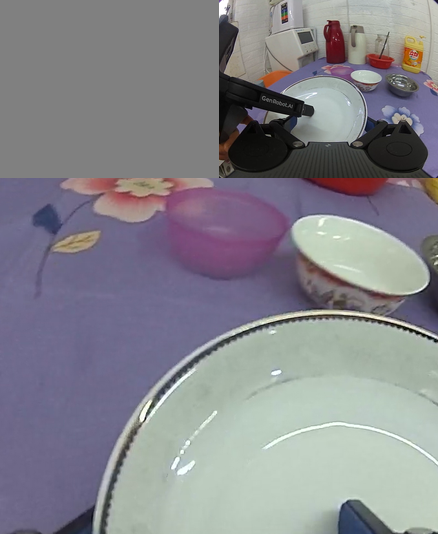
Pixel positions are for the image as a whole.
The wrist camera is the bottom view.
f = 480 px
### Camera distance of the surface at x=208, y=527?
I'd say 137 mm.

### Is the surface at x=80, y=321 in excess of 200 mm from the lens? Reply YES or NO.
YES.

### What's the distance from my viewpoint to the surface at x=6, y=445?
About 231 mm from the camera.

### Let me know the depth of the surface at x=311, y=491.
Approximately 149 mm.

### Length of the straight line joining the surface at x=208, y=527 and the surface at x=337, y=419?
I get 59 mm.

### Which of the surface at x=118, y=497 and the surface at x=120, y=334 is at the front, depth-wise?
The surface at x=118, y=497.

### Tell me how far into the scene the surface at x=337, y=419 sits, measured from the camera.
The depth is 162 mm.

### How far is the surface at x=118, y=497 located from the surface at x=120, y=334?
They're about 193 mm apart.

